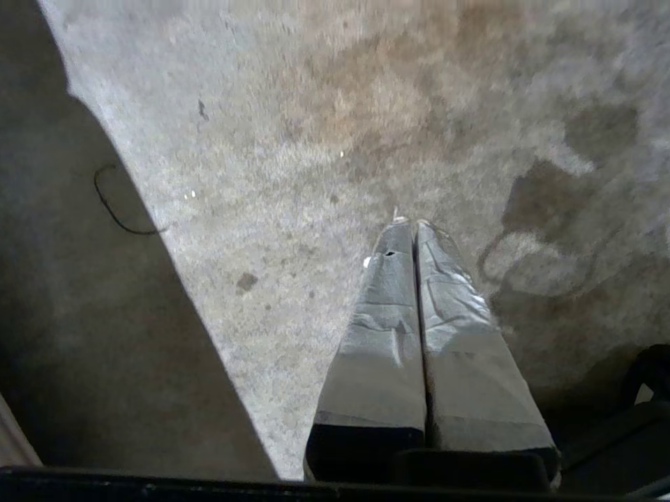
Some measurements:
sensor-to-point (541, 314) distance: 0.496 metres
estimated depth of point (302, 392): 0.547 metres
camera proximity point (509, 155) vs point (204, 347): point (509, 155)
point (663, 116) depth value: 0.438 metres
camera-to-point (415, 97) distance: 0.462 metres
